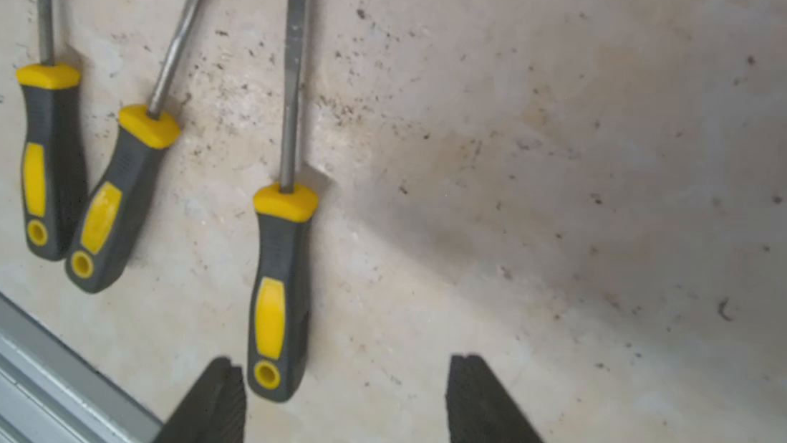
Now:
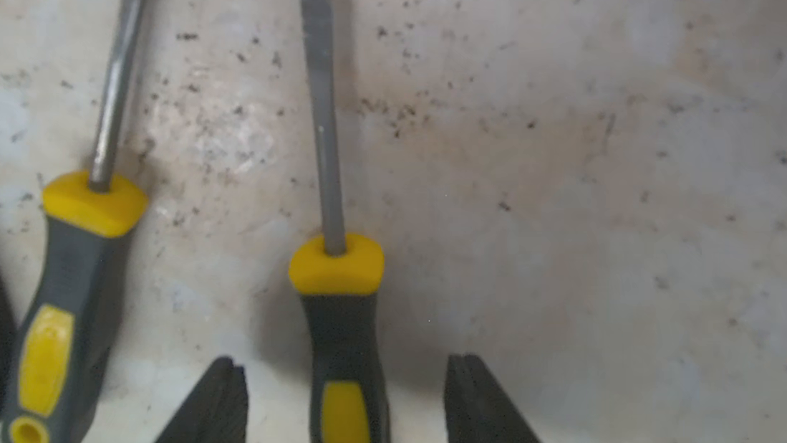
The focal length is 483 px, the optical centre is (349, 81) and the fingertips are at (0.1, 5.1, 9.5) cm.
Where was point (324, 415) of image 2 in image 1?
[259, 299]
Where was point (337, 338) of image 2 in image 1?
[276, 249]
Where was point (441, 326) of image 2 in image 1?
[353, 266]
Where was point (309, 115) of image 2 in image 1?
[283, 98]
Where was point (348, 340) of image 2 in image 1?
[283, 252]
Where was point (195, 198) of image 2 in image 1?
[210, 138]
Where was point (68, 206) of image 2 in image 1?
[133, 122]
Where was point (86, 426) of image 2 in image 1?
[116, 275]
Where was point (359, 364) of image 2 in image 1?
[287, 272]
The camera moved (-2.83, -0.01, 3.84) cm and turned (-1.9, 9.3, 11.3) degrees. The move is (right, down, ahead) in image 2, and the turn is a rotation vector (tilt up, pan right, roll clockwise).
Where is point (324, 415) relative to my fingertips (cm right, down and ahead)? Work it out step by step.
Match in image 1: (259, 299)
Lens distortion: small
Corrected for the turn = (259, 299) rotated by (1.9, -9.3, -11.3) degrees = (222, 309)
Shift in y = 309 − 415 = -106 px
Pixels from centre = 309 − 81 = 228 px
Depth = (focal length × move down − pixels from centre × move ahead) ÷ shift = (483 × (-0.01) − 228 × 3.84) ÷ (-106) = (-4.83 − 875.52) ÷ (-106) = -880.35 ÷ (-106) = 8.3 cm
Right of the camera ≈ -0.4 cm
Down from the camera ≈ 5.3 cm
Offset = (right, down, depth) − fingertips = (-0.4, 5.3, 8.3) − (0.1, 5.1, 9.5) = (-0.5, 0.2, -1.2) cm
Between the fingers? yes
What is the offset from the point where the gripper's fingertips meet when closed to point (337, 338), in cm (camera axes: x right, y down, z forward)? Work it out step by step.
Match in image 1: (276, 249)
Lens distortion: small
Corrected for the turn = (276, 249) rotated by (1.9, -9.3, -11.3) degrees = (229, 256)
Shift in x = 229 − 337 = -108 px
Pixels from centre = 229 − 349 = -120 px
Depth = (focal length × move right − pixels from centre × move ahead) ÷ shift = (483 × (-2.83) − (-120) × 3.84) ÷ (-108) = (-1366.89 − (-460.8)) ÷ (-108) = -906.09 ÷ (-108) = 8.4 cm
Right of the camera ≈ -0.2 cm
Down from the camera ≈ 4.2 cm
Offset = (right, down, depth) − fingertips = (-0.2, 4.2, 8.4) − (0.1, 5.1, 9.5) = (-0.3, -0.9, -1.1) cm
Between the fingers? maybe
